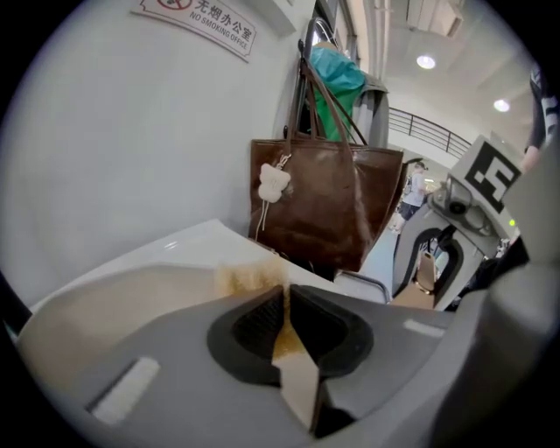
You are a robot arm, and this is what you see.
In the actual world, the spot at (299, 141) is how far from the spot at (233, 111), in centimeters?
My estimate is 17 centimeters.
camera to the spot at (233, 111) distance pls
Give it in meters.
Maybe 0.22 meters.
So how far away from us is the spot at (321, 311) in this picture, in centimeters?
Roughly 7 centimeters from the viewpoint.
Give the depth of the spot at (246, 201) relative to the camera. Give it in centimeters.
It's about 35 centimeters away.
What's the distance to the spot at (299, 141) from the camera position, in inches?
11 inches, roughly.
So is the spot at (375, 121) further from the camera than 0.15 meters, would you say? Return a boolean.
true
